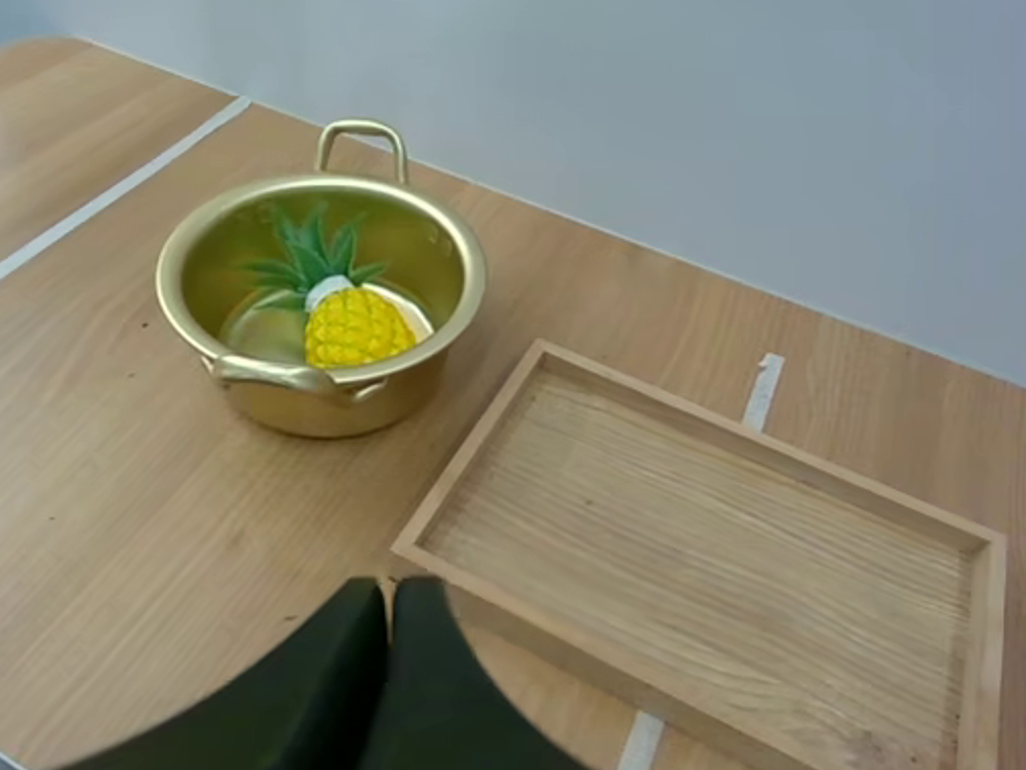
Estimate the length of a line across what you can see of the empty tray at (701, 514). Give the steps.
Real span: about 26.1 cm
Edge pixels: (465, 440), (999, 714)
Span in the image = sqrt((999 - 465)^2 + (714 - 440)^2) = 600 px
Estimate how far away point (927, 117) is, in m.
0.418
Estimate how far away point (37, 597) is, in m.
0.347
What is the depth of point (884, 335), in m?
0.515
